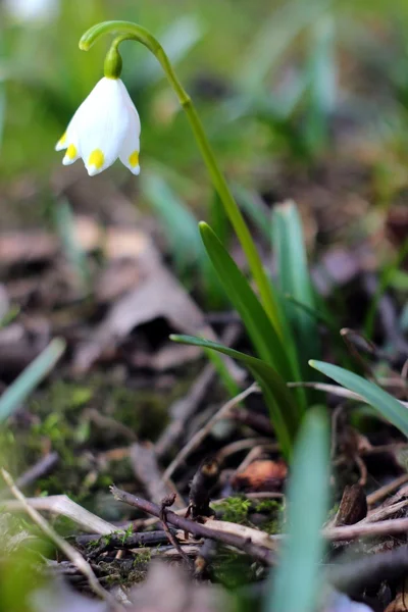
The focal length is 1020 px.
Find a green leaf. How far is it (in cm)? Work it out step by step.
Pixel: (295, 278)
Opposite edges: (283, 205), (305, 372)
Size in pixels = √((305 − 283)² + (372 − 205)²) = 168 px
True size ≈ 4.7 cm
Distance from the camera = focal length × true size / size in pixels = 1020 × 4.7 / 168 = 28.5 cm
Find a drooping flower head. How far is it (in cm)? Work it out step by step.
Pixel: (104, 128)
Opposite edges: (91, 175), (120, 60)
Size in pixels = √((120 − 91)² + (175 − 60)²) = 119 px
True size ≈ 2.7 cm
Distance from the camera = focal length × true size / size in pixels = 1020 × 2.7 / 119 = 23.1 cm
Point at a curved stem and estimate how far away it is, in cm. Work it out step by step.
Pixel: (202, 144)
Opposite edges: (122, 21), (278, 330)
Size in pixels = √((278 − 122)² + (330 − 21)²) = 346 px
True size ≈ 8.3 cm
Distance from the camera = focal length × true size / size in pixels = 1020 × 8.3 / 346 = 24.5 cm
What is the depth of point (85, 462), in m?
0.281
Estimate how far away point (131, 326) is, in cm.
32.2
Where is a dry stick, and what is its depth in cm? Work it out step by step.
Pixel: (196, 527)
Opposite edges: (110, 489), (273, 558)
Size in pixels = √((273 − 110)² + (558 − 489)²) = 177 px
True size ≈ 3.8 cm
Distance from the camera = focal length × true size / size in pixels = 1020 × 3.8 / 177 = 21.9 cm
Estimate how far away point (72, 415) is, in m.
0.300
